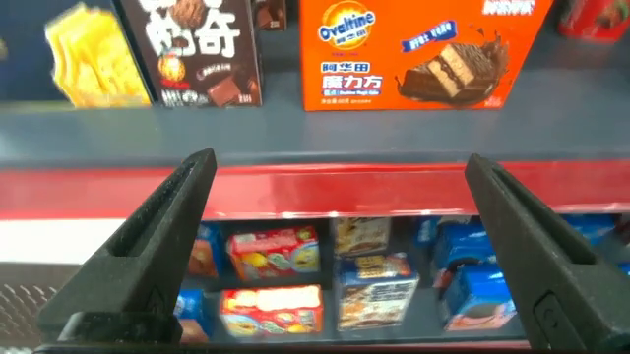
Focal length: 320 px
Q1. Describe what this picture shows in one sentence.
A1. Two black gripper fingers reach toward a grey shelf with a red front edge, with an orange Ovaltine box and other packaged snacks on it and more red and blue packages on the level below.

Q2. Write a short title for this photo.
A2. Gripper facing shelves of packaged snacks

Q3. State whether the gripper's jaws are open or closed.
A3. Open

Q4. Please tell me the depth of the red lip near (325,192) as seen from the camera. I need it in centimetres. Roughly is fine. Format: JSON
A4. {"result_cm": 23}

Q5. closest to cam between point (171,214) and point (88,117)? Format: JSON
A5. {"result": "point (171,214)"}

